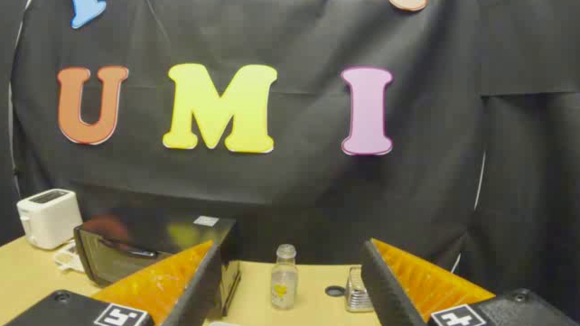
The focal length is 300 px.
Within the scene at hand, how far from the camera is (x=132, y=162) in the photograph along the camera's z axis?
2.848 feet

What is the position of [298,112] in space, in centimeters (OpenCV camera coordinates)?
(2.6, -17.2, 86.0)

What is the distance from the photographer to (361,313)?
1.870ft

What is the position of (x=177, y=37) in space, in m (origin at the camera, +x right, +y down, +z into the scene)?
(-0.368, -0.455, 0.808)

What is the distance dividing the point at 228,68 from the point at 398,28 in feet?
1.924

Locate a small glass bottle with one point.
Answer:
(283, 277)

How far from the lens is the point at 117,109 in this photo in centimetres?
83.5

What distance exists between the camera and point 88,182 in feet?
2.864

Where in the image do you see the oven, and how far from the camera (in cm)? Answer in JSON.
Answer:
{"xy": [142, 250], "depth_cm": 48.3}

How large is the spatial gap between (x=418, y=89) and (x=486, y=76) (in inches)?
11.39

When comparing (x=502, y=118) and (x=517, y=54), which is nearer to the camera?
(x=517, y=54)

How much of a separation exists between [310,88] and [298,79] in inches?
1.89

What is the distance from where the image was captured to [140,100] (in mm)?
836

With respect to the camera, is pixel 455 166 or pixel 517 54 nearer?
pixel 517 54

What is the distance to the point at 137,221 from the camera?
60.5cm

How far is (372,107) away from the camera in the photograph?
84.9 cm

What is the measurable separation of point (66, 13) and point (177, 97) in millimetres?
657

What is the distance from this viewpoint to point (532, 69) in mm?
591
